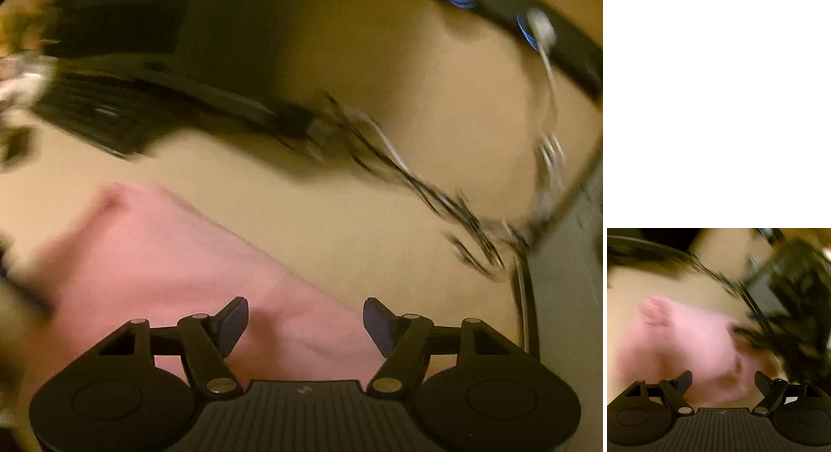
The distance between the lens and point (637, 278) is 258 mm.
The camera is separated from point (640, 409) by 56 mm.
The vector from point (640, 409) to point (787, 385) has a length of 104 mm.
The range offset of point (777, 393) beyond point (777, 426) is 30 mm.
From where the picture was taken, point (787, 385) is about 86 mm away.
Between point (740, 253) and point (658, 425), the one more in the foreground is point (658, 425).
